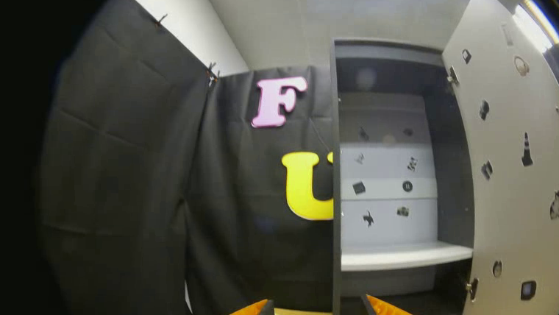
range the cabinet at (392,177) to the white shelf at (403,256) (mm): 359
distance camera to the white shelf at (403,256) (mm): 430
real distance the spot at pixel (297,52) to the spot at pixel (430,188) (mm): 3122
